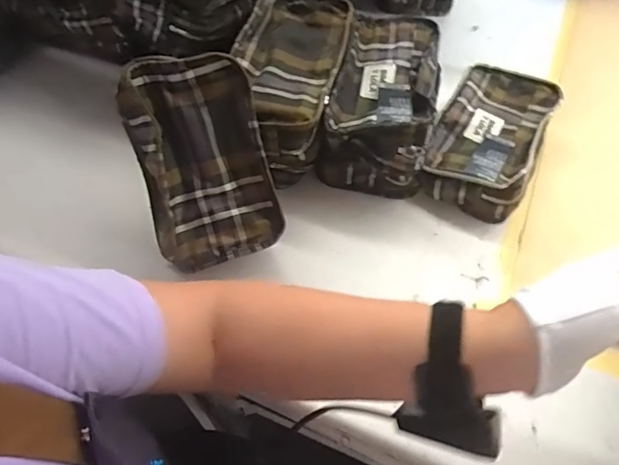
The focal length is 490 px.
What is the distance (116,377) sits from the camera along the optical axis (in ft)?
0.960

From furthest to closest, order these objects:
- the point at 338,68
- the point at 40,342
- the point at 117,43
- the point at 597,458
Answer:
the point at 117,43, the point at 338,68, the point at 597,458, the point at 40,342

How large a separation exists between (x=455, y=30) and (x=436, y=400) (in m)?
0.659

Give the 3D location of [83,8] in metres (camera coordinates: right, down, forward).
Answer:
(-0.271, -0.268, 0.593)

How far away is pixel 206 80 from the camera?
44.6 centimetres

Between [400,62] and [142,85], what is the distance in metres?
0.288

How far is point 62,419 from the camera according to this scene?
0.869ft

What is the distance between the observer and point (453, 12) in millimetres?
796

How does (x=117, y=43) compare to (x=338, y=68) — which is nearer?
(x=338, y=68)

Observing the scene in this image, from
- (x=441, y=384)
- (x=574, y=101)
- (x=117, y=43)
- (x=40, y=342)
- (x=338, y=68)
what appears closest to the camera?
(x=40, y=342)

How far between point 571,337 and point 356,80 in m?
0.376

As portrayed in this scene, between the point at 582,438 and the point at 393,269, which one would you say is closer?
the point at 582,438

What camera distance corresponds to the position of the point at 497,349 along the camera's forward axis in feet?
0.977

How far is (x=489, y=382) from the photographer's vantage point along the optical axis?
0.311 meters

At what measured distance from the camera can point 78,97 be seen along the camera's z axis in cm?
66.7

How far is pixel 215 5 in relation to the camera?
0.553 metres

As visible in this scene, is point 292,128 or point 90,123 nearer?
point 292,128

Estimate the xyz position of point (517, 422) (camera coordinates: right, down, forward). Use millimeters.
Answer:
(184, 168, 437)

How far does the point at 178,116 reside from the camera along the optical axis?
0.453 meters

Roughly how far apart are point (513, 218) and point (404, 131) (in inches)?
6.82

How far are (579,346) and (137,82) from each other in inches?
15.77

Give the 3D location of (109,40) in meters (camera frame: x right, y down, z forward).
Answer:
(-0.254, -0.245, 0.630)

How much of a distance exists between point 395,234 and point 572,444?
0.833ft
